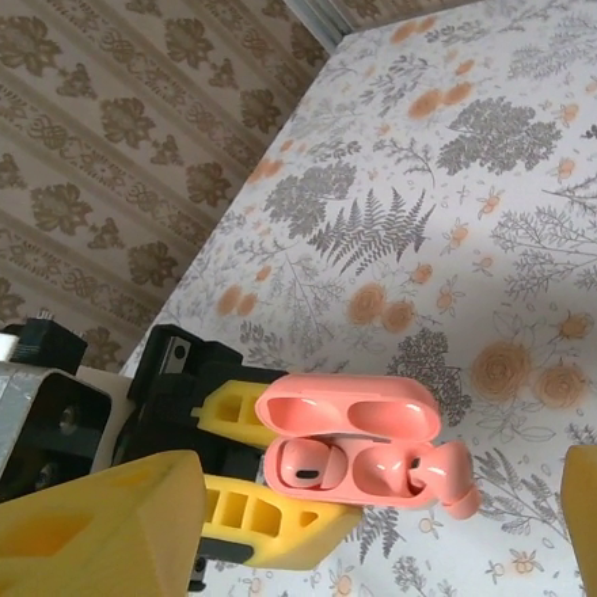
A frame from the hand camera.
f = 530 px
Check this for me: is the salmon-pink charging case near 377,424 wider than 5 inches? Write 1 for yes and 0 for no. 0
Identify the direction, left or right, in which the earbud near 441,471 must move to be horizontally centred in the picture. Left
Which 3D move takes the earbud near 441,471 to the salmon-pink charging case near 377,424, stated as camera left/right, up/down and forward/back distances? Left 0.7 inches, up 0.3 inches, forward 0.7 inches
